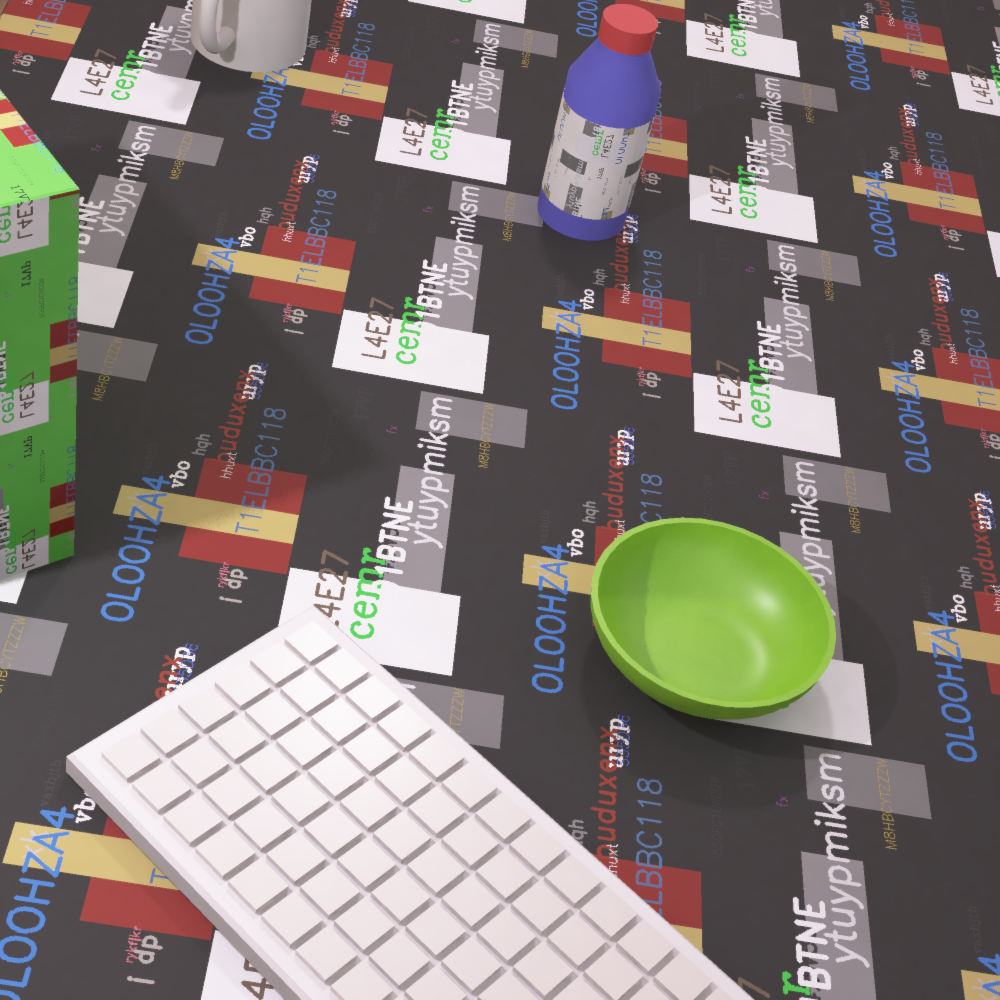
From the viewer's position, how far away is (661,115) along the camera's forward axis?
3.721 ft

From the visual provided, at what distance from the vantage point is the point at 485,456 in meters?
0.88

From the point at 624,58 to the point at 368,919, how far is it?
50.1 centimetres

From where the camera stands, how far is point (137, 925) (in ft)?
2.18

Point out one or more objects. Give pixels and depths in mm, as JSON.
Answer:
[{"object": "bowl", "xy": [711, 618], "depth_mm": 824}]

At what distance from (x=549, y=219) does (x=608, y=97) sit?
0.295ft

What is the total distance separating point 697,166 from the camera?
110.0 centimetres

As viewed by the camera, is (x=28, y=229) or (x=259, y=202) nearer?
(x=28, y=229)

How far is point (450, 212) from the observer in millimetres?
1020

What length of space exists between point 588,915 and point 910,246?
21.54 inches

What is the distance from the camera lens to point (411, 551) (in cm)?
82.6

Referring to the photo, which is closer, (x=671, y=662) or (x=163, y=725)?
(x=163, y=725)

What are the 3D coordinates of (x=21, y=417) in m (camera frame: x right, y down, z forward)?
(-0.191, -0.033, 0.712)

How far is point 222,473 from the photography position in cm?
84.0

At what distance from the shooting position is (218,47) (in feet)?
3.44

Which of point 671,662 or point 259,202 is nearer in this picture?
point 671,662

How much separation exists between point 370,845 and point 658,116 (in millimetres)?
601

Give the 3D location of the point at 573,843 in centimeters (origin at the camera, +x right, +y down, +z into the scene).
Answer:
(2.9, 13.6, 70.9)
